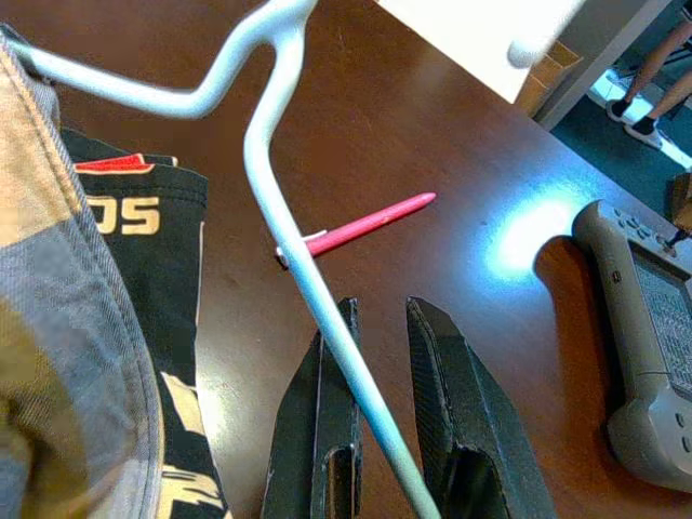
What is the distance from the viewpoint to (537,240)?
365 millimetres

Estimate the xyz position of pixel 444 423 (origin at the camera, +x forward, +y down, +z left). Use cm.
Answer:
(6.9, 2.7, -1.6)

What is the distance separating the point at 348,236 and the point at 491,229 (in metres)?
0.135

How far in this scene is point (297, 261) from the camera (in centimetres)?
7.2

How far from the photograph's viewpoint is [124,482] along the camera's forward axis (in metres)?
0.125

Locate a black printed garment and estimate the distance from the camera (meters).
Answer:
(142, 216), 0.188 meters

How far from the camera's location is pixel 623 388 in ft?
0.983

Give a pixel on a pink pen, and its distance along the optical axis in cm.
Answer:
[368, 222], 28.8 cm

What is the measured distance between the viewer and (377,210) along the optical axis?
309 mm

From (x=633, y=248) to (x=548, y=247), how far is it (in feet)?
0.201

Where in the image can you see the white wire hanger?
(283, 216)

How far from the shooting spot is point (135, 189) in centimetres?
19.3

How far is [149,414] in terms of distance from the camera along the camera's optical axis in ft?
0.424

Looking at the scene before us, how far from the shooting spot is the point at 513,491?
6.0 cm

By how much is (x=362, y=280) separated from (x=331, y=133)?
0.133 metres

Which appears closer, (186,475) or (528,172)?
(186,475)

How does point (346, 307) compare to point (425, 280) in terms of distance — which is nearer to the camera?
point (346, 307)

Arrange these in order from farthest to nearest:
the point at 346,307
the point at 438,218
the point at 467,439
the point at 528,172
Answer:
the point at 528,172 → the point at 438,218 → the point at 346,307 → the point at 467,439

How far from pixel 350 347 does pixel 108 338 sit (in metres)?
0.073

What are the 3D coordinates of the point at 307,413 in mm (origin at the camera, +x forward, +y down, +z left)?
(72, 27, 6)
